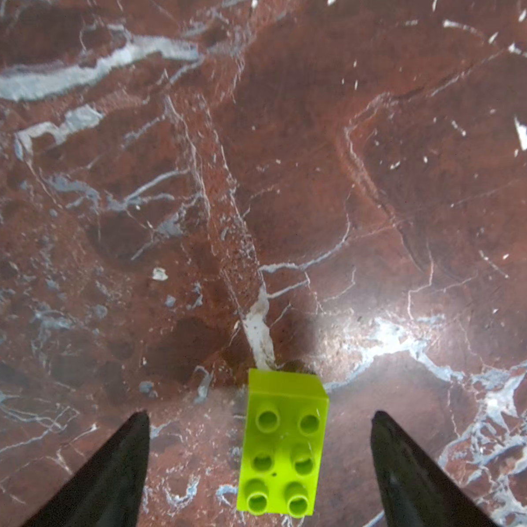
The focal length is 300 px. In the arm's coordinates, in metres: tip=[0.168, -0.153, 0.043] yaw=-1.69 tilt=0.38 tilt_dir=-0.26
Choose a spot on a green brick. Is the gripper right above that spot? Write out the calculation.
Green brick: pixel (288, 398)
Going straight down, the gripper lands at: (253, 400)
Gap right in the image ~ 0.013 m
Gap up in the image ~ 0.001 m
Image right, in the arm's axes = (cos(yaw), sin(yaw)) = (cos(-1.69), sin(-1.69)) = (-0.119, -0.993)
Image up, in the arm's axes = (-sin(yaw), cos(yaw)) = (0.993, -0.119)
Move = gap right * image right + gap up * image up = 0.013 * (-0.119, -0.993) + 0.001 * (0.993, -0.119) = (-0.001, -0.013) m
Goal = tip + move = (0.168, -0.153) + (-0.001, -0.013) = (0.167, -0.166) m
Distance to move = sqrt((-0.001)**2 + (-0.013)**2) = 0.013 m
Lined up (within 0.02 m)? 0.013 < 0.02, so yes
